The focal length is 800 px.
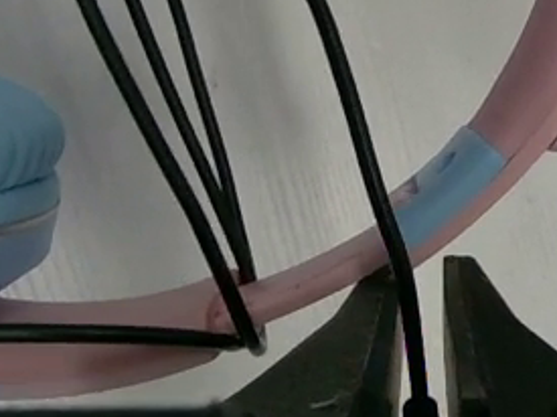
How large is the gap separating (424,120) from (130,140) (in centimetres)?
11.2

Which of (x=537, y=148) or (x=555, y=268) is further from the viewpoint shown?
(x=555, y=268)

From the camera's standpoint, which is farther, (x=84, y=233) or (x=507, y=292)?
(x=507, y=292)

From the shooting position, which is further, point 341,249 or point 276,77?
point 276,77

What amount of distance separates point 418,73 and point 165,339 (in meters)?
0.219

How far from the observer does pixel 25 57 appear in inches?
11.54

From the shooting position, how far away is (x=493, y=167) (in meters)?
0.111

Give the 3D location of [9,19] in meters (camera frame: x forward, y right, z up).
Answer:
(0.291, -0.092, 0.066)

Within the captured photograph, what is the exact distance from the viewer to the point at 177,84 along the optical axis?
30.1 cm

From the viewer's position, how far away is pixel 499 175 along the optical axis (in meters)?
0.111

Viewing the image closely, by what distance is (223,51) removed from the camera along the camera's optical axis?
30.3 cm

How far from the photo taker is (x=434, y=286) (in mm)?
321

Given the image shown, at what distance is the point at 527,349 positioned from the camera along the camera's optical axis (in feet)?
0.302

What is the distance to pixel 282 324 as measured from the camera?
0.314 m

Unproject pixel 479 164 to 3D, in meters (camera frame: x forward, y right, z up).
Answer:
(0.112, 0.029, 0.006)

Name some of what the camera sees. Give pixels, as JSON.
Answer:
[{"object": "thin black cable", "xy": [351, 110]}]

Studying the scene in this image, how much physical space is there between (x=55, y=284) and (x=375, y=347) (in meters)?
0.222
